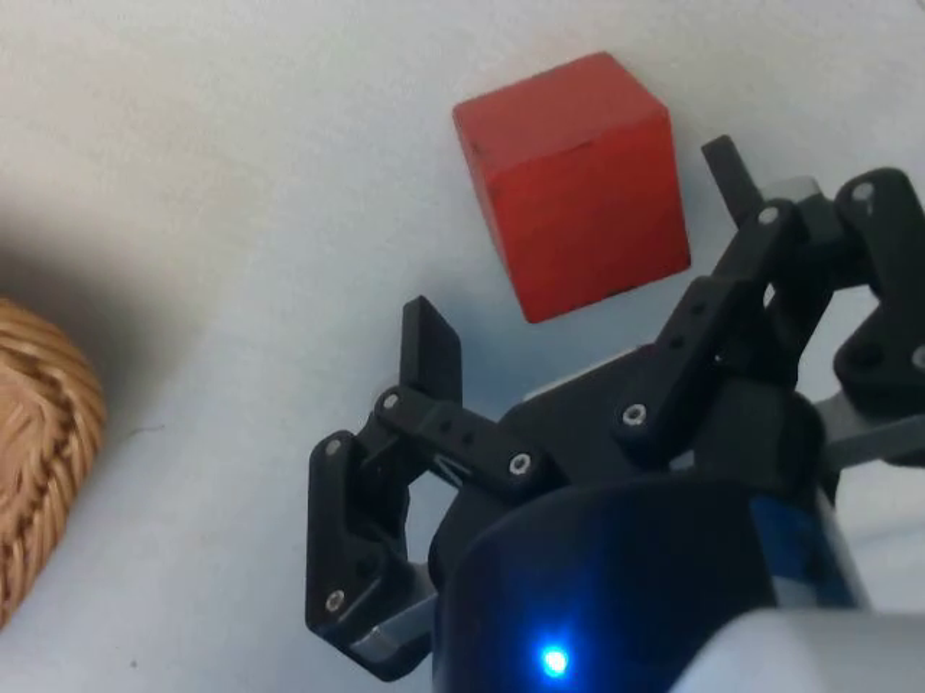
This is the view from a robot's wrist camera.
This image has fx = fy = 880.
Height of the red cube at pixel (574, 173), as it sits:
5.0 centimetres
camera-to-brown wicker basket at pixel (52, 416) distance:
22.1 centimetres
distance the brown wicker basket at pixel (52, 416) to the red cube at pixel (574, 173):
14.3 centimetres
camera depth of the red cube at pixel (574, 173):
21.9 centimetres
